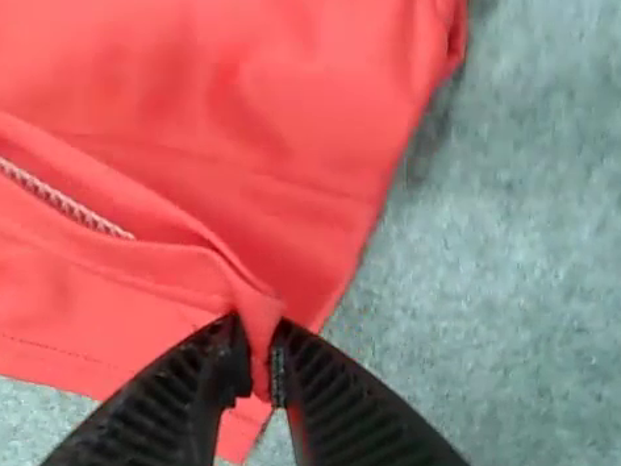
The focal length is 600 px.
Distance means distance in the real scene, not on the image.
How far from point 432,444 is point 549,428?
170 millimetres

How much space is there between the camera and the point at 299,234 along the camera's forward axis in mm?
194

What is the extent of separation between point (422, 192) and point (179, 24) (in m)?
0.096

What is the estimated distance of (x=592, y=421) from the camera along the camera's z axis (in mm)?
236

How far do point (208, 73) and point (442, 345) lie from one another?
12.9 cm

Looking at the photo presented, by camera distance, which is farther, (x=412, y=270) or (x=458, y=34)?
(x=412, y=270)

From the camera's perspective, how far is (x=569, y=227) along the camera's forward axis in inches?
8.30

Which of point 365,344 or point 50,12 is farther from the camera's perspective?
point 365,344

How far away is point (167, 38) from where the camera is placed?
0.182 meters

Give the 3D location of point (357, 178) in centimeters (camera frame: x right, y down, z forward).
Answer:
(1.5, -1.8, 19.2)

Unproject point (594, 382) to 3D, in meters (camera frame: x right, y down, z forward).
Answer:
(0.108, 0.057, 0.231)

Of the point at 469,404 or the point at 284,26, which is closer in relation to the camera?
the point at 284,26

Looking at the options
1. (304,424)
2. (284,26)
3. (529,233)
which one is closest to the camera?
(304,424)

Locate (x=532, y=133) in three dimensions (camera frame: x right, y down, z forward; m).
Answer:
(0.073, -0.033, 0.200)

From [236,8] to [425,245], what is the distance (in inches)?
3.97

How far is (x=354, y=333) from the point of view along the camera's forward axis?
223 mm

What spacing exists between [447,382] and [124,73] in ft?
0.524

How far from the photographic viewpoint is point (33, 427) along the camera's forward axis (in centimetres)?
23.4

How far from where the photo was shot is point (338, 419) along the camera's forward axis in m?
0.099

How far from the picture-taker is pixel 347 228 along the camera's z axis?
0.197 m

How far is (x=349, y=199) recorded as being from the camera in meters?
0.195

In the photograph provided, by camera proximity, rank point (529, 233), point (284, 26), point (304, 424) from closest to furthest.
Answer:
point (304, 424)
point (284, 26)
point (529, 233)
